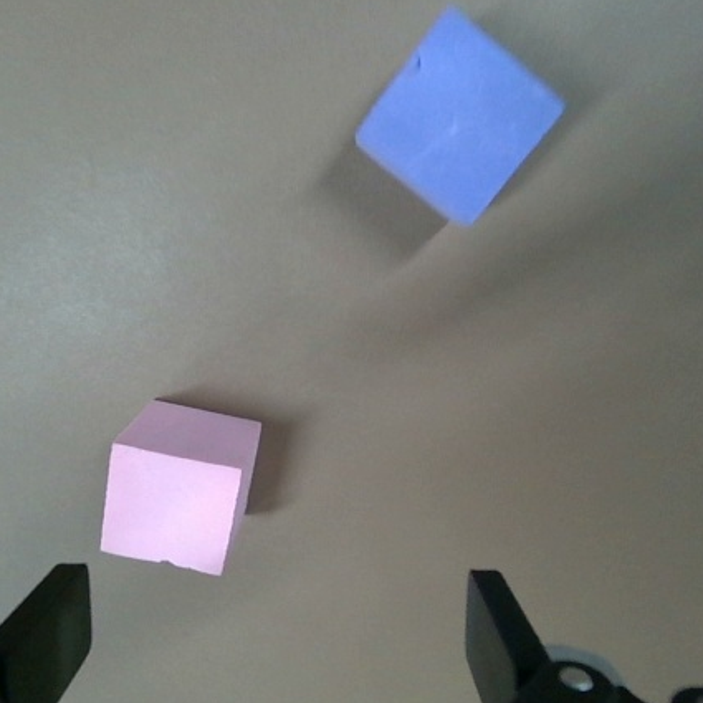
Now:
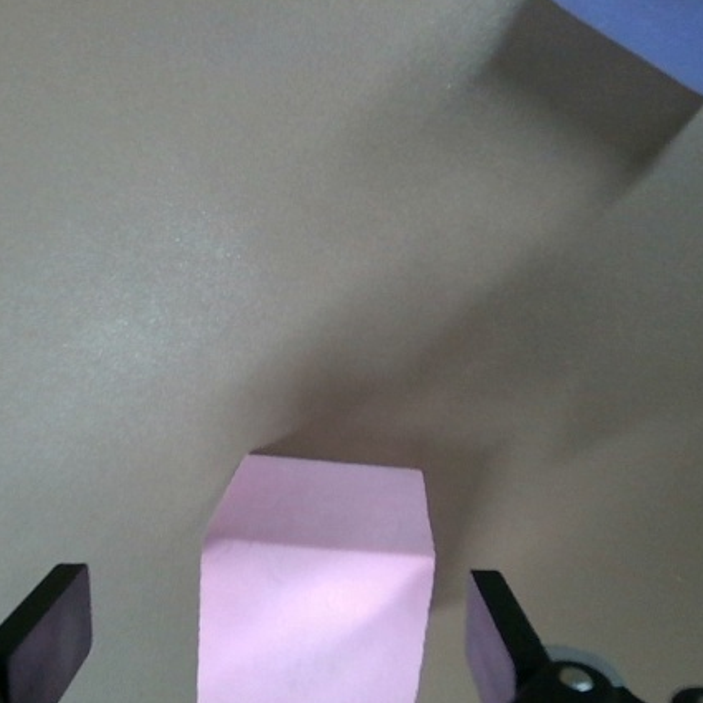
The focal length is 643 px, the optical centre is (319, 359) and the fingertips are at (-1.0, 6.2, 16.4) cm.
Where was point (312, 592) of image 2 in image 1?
[173, 482]
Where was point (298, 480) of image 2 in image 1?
[181, 418]
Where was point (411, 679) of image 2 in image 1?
[224, 538]
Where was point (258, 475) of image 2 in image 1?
[156, 412]
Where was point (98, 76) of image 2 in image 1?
[79, 149]
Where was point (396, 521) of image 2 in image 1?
[236, 449]
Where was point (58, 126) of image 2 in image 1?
[50, 176]
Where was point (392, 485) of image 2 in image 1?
[240, 428]
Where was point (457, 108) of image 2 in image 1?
[300, 204]
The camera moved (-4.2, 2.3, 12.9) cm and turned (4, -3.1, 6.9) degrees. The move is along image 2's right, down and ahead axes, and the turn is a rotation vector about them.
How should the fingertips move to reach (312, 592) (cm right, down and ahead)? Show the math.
Same point in image 1: (173, 482)
Lens distortion: small
Without the rotation = (173, 482) rotated by (-4, 3.1, -6.9) degrees = (226, 542)
Disparity in x = 226 - 312 = -86 px
Pixels from centre = 226 - 319 = -93 px
Depth = (focal length * move right - pixels from centre * move ahead) / disparity = (643 * (-4.2) - (-93) * 12.9) / (-86) = (-2700.6 - (-1199.7)) / (-86) = -1500.9 / (-86) = 17.5 cm
Right of the camera = (x - centre x) * depth / focal length = (312 - 319) * 17.5 / 643 = -0.2 cm
Down from the camera = (y - centre y) * depth / focal length = (592 - 359) * 17.5 / 643 = 6.3 cm
Offset = (right, down, depth) - fingertips = (-0.2, 6.3, 17.5) - (-1.0, 6.2, 16.4) = (0.8, 0.1, 1.1) cm
Is that point where the fingertips would close? maybe
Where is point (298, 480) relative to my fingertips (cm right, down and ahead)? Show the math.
Same point in image 1: (181, 418)
Lens distortion: small
Without the rotation = (181, 418) rotated by (-4, 3.1, -6.9) degrees = (227, 477)
Disparity in x = 227 - 298 = -71 px
Pixels from centre = 227 - 319 = -92 px
Depth = (focal length * move right - pixels from centre * move ahead) / disparity = (643 * (-4.2) - (-92) * 12.9) / (-71) = (-2700.6 - (-1186.8)) / (-71) = -1513.8 / (-71) = 21.3 cm
Right of the camera = (x - centre x) * depth / focal length = (298 - 319) * 21.3 / 643 = -0.7 cm
Down from the camera = (y - centre y) * depth / focal length = (480 - 359) * 21.3 / 643 = 4.0 cm
Offset = (right, down, depth) - fingertips = (-0.7, 4.0, 21.3) - (-1.0, 6.2, 16.4) = (0.3, -2.2, 4.9) cm
Is that point where the fingertips would close? no
